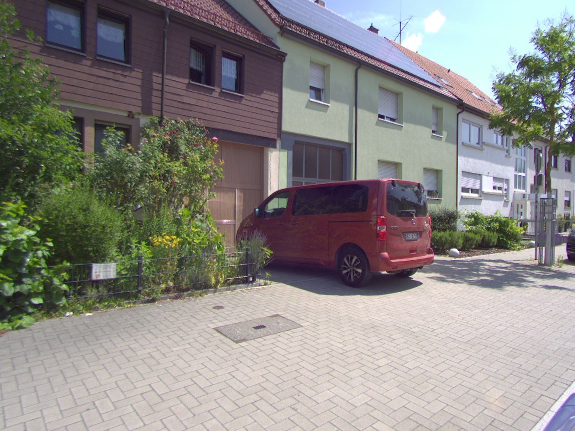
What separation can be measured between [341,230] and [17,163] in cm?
539

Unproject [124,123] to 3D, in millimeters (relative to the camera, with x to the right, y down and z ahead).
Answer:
(-3905, -2135, 8776)

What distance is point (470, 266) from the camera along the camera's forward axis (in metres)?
9.01

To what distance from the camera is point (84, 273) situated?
4.97m

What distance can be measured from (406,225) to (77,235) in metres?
5.11

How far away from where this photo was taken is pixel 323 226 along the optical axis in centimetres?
705

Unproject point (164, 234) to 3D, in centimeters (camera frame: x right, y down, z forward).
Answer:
(-212, 32, 632)

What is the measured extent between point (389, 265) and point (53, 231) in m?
4.97

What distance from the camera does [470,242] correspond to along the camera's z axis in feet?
41.3

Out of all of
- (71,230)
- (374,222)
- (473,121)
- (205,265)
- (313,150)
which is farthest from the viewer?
(473,121)

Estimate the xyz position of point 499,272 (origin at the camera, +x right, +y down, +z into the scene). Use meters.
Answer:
(4.85, 1.25, 8.31)

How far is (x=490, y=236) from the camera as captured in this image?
14.1m

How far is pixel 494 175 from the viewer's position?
21.5m

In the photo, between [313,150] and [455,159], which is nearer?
[313,150]

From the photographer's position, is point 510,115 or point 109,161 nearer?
point 109,161

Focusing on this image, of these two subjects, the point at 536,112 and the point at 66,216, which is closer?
the point at 66,216

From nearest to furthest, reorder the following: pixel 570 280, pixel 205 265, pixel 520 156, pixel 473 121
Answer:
pixel 205 265
pixel 570 280
pixel 473 121
pixel 520 156

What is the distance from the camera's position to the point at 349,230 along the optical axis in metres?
6.58

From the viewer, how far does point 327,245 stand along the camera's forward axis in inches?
275

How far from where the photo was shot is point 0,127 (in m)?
5.29

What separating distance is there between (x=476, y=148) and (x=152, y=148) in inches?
716

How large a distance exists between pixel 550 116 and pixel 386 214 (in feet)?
21.0

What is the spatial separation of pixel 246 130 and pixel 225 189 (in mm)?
1791
